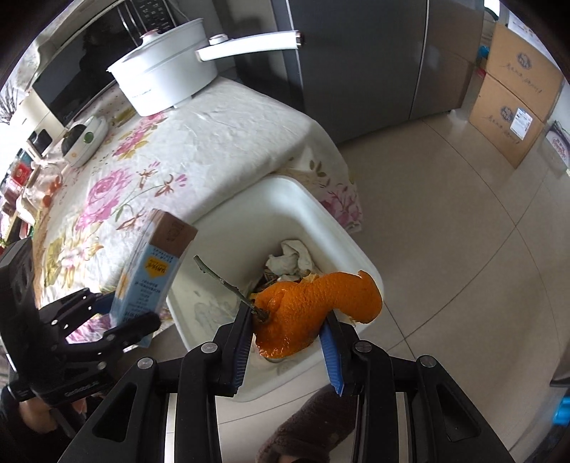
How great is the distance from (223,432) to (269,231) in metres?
0.494

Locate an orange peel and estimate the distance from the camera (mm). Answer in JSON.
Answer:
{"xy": [314, 307], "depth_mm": 103}

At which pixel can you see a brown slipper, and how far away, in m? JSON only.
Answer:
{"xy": [306, 427], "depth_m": 0.312}

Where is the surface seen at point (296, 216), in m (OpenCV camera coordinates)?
(0.016, -0.052, 0.336)

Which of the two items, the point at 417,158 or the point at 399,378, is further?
the point at 417,158

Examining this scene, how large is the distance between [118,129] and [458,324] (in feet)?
3.328

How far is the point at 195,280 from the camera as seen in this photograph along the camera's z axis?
327 millimetres

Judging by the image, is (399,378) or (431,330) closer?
(399,378)

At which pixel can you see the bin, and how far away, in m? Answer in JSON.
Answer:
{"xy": [285, 200], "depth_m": 0.309}

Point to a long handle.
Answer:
(252, 44)

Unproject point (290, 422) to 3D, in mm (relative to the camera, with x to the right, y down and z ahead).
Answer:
(8, 344, 340)

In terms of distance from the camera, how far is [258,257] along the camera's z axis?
0.419 meters

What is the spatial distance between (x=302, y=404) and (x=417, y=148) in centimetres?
80.8

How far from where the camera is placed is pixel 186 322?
9.32 inches

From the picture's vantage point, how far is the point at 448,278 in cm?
43.2

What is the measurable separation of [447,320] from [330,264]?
0.356 meters

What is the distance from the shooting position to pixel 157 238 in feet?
0.484

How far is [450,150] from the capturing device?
56.3 cm

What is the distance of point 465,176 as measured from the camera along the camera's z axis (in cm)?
51.9

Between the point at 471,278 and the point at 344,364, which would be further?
the point at 471,278

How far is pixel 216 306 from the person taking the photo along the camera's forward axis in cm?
35.6
